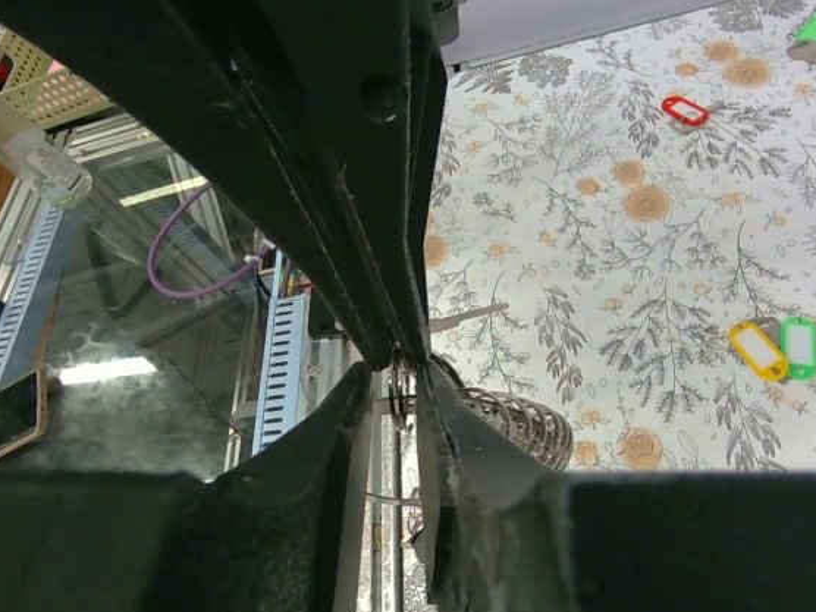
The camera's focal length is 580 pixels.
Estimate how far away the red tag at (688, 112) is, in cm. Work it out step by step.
Physical size ≈ 4.4 cm
Edge pixels: (665, 100), (705, 121)
Size in the image = sqrt((705 - 665)^2 + (121 - 100)^2) = 45 px
Distance from the camera = focal length * physical size / size in the image = 580 * 4.4 / 45 = 56.7 cm
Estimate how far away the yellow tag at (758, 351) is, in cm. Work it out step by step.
Physical size ≈ 4.7 cm
Edge pixels: (736, 326), (782, 378)
Size in the image = sqrt((782 - 736)^2 + (378 - 326)^2) = 69 px
Distance from the camera = focal length * physical size / size in the image = 580 * 4.7 / 69 = 39.5 cm
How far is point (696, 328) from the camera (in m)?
0.44
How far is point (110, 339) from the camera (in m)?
0.62
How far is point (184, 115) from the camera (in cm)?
9.0
